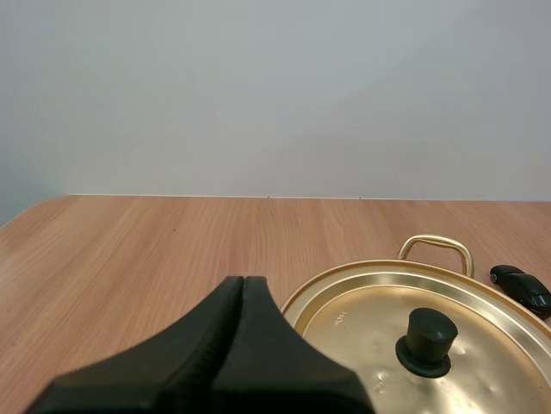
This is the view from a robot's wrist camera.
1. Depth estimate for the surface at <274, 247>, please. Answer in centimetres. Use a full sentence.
Seen from the camera, the surface at <274, 247> lies at a depth of 39.6 centimetres.
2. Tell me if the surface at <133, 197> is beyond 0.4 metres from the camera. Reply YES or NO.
YES.
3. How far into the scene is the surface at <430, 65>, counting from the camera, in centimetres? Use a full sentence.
The z-distance from the camera to the surface at <430, 65> is 41.9 centimetres.
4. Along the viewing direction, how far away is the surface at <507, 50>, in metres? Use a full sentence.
Seen from the camera, the surface at <507, 50> lies at a depth of 0.412 metres.
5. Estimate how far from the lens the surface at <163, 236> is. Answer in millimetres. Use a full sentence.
The z-distance from the camera to the surface at <163, 236> is 412 millimetres.
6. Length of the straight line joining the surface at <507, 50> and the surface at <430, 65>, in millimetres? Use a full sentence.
The actual distance between the surface at <507, 50> and the surface at <430, 65> is close to 94 millimetres.
